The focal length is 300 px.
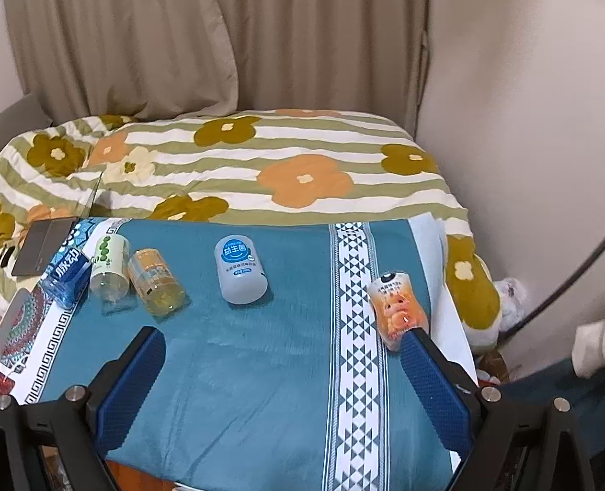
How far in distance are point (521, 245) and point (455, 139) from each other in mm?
541

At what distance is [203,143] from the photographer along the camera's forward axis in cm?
105.8

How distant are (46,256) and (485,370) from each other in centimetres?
138.3

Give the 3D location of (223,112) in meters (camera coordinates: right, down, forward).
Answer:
(-0.353, -0.619, 1.228)

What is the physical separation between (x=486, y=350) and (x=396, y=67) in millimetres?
1328

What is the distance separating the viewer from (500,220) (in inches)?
31.06

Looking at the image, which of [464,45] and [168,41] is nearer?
[464,45]

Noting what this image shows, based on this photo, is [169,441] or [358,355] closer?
[169,441]

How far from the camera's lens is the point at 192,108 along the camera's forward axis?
4.324ft

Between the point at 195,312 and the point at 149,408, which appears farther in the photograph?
the point at 195,312

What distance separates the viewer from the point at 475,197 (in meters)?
0.927

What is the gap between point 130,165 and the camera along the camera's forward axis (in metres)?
1.000

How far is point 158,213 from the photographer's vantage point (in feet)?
2.614

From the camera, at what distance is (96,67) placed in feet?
3.415

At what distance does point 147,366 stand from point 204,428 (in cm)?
24.5

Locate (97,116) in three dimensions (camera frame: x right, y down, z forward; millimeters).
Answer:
(-1113, -730, 1220)

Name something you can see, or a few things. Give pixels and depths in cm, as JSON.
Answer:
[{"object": "blue cup", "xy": [64, 277], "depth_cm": 33.2}]

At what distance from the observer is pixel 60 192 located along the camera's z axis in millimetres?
864
